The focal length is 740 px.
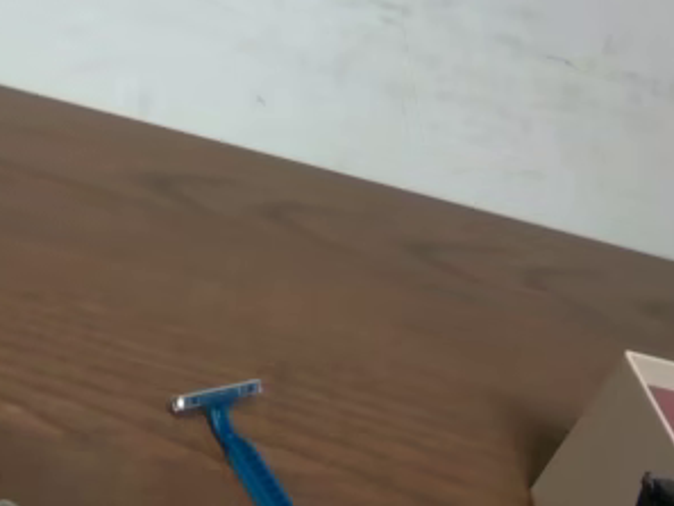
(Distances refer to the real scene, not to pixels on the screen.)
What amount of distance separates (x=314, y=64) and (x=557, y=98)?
19.6 cm

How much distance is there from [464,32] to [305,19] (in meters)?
0.121

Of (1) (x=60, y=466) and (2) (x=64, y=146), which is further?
(2) (x=64, y=146)

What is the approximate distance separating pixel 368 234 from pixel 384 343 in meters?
0.129

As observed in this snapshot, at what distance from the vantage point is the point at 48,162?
0.492m

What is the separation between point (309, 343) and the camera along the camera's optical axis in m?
0.417

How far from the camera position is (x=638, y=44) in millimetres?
590

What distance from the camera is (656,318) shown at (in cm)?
58.4

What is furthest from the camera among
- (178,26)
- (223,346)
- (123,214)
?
(178,26)

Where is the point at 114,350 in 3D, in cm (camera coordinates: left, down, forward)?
(11.2, 4.9, 35.9)

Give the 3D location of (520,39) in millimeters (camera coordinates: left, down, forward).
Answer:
(-138, -163, 581)

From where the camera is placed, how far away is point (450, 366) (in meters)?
0.442

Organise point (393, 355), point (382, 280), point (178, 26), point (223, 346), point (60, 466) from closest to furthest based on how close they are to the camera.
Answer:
point (60, 466) < point (223, 346) < point (393, 355) < point (382, 280) < point (178, 26)

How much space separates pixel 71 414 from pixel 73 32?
346 mm

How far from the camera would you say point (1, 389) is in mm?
313

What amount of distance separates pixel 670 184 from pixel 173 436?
20.01 inches

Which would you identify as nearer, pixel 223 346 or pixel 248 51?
pixel 223 346

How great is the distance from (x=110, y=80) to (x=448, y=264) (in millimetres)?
299

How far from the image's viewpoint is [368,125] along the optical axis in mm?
609

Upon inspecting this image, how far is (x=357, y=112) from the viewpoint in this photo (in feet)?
1.974

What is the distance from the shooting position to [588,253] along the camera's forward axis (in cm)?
65.1

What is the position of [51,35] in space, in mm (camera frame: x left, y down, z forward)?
(221, -168, 549)

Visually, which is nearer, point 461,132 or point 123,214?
point 123,214
